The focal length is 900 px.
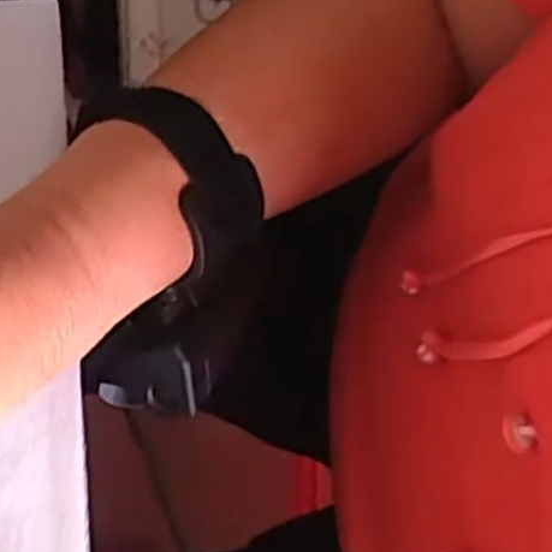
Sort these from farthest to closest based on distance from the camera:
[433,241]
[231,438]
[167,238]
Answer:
[231,438] → [433,241] → [167,238]

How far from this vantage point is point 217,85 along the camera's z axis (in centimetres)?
29.8

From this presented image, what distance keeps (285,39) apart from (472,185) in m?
0.08

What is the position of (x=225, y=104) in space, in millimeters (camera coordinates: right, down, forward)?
(-17, -58, 296)

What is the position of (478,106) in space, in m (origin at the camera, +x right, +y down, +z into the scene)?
(0.069, -0.059, 0.311)

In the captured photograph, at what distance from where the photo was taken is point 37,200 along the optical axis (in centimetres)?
25.9

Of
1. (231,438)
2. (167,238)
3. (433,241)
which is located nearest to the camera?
(167,238)

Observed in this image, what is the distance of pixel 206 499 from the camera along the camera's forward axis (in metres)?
0.60

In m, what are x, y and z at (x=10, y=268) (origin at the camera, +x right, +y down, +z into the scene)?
(-0.069, -0.002, 0.230)

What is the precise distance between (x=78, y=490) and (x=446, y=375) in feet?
0.42

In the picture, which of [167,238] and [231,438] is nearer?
[167,238]

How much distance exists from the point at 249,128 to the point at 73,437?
0.385 feet

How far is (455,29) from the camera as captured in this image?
351mm

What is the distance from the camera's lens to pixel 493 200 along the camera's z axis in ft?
0.94

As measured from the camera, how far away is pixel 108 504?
0.59 meters

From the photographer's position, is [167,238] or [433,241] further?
[433,241]

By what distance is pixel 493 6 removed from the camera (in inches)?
13.54

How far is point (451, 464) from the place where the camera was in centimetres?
32.7

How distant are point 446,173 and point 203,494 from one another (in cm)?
34.7

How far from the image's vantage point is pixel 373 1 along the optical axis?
33.0cm

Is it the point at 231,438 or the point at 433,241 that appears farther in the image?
the point at 231,438

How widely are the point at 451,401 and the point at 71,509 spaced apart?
0.433ft

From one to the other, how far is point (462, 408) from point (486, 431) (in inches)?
0.58
